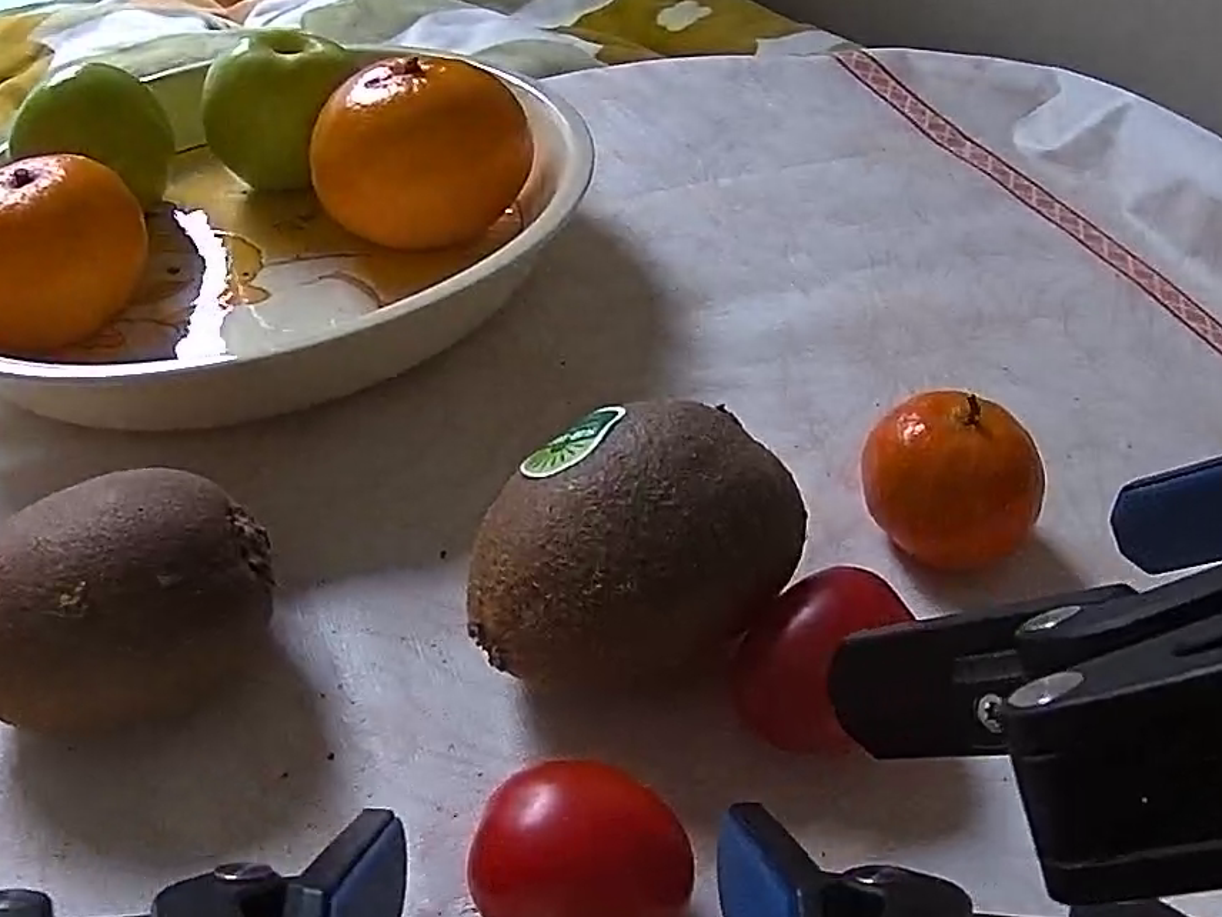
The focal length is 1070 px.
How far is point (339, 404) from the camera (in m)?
0.254
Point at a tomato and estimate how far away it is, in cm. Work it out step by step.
Pixel: (581, 876)
Opposite edges: (468, 855), (695, 873)
Span in pixels = √((695 − 468)² + (873 − 855)²) = 228 px
Actual span ≈ 3.2 cm
Distance from the camera = focal length × actual span / span in pixels = 1070 × 3.2 / 228 = 15.0 cm
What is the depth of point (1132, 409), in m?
0.261
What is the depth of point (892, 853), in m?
0.175
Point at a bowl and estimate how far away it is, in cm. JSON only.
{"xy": [438, 323], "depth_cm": 23.4}
